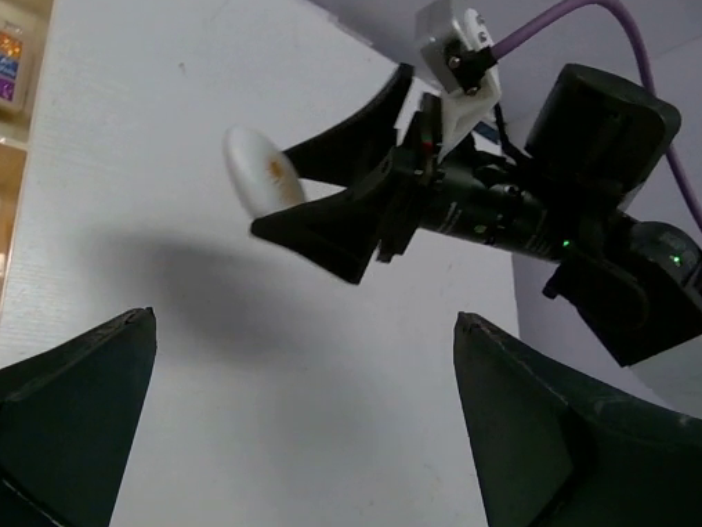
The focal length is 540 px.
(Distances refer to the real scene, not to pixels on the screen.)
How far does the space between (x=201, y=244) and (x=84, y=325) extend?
0.432 ft

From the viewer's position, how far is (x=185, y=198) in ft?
1.669

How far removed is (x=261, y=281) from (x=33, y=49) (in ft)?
0.926

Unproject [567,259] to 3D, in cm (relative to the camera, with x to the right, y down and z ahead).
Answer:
(12.2, -0.2, 31.3)

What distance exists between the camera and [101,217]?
0.449 meters

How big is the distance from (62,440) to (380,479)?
1.799ft

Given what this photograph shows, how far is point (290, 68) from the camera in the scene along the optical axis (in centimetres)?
64.5

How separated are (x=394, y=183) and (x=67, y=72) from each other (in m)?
0.342

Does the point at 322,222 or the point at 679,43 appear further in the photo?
the point at 679,43

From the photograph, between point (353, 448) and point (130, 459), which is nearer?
point (130, 459)

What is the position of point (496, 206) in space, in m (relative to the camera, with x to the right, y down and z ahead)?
(0.085, -0.033, 0.323)

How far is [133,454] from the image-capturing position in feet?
1.392

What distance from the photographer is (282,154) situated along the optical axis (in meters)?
0.370

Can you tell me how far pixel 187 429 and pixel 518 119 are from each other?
0.812m

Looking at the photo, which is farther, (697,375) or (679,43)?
(679,43)

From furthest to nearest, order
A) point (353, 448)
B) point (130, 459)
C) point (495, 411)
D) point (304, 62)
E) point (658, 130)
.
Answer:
1. point (304, 62)
2. point (353, 448)
3. point (130, 459)
4. point (658, 130)
5. point (495, 411)

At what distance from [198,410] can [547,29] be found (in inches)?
27.54

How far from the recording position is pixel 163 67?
52.4 cm

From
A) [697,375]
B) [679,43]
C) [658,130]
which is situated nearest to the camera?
[658,130]

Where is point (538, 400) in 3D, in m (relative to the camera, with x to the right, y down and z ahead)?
(0.031, 0.023, 0.093)

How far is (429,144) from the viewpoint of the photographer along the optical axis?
0.289 metres

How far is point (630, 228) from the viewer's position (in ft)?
1.066

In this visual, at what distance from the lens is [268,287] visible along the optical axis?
0.553 m
